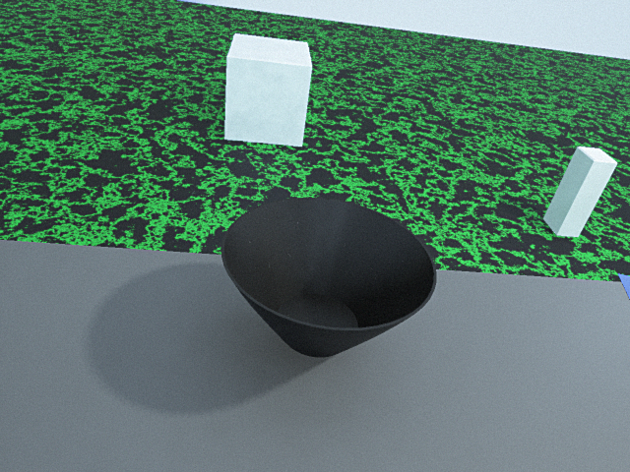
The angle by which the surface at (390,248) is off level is 60 degrees.
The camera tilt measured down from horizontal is 34 degrees.
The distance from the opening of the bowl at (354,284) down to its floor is 0.047 meters.
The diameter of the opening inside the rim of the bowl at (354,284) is 0.102 meters.
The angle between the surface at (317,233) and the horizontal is 59 degrees.
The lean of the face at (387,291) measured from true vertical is 32 degrees.
